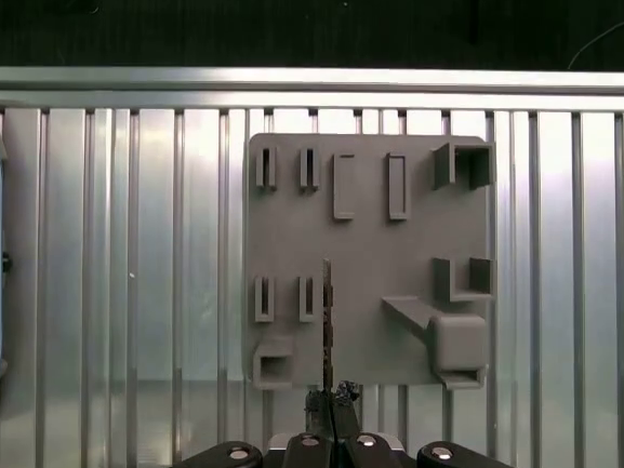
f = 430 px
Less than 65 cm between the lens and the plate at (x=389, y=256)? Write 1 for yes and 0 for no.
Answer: 1
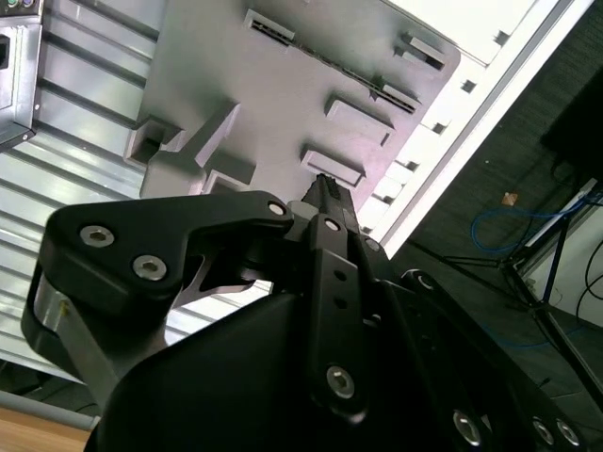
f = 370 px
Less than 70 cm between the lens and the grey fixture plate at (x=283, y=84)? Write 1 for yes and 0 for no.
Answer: 1
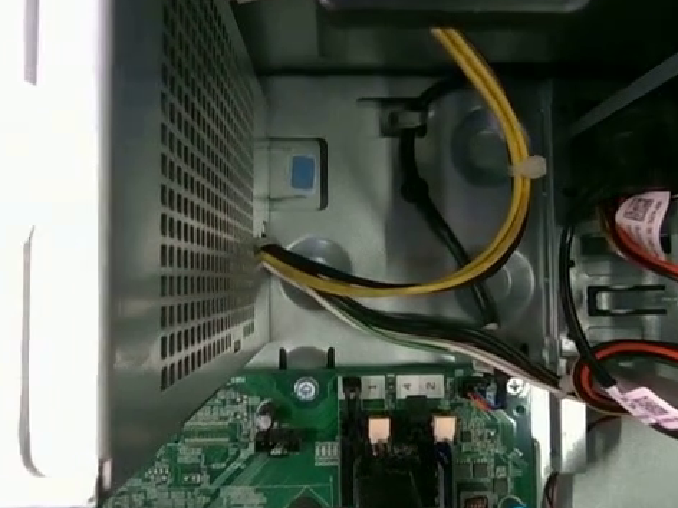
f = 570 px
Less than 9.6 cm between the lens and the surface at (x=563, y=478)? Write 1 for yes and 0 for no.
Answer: 0
